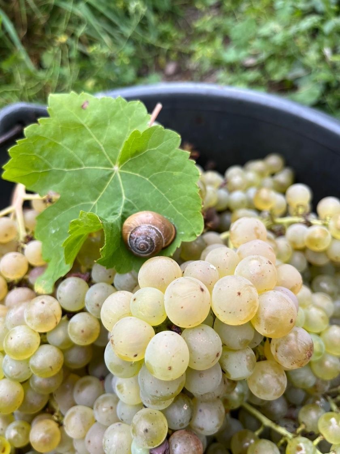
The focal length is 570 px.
Query: teleop here, will the green leaf near (102, 178) fit between the pads at 0.1 m open? True or false?
Result: true
Query: Tell me if the snail shell near (147, 233) would slide into a 0.0083 m opening without touching the sides. True or false?
Result: false
Query: please estimate depth for the green leaf near (102, 178)
Use metres. Roughly is fine.
Result: 0.23 m
Query: Compute the depth of the green grape near (187, 302) in camera coordinates. Use metres. Roughly is fine.
Result: 0.17 m
Query: Need depth of the snail shell near (147, 233) from the camera. Use metres. Roughly is fine.
Result: 0.20 m
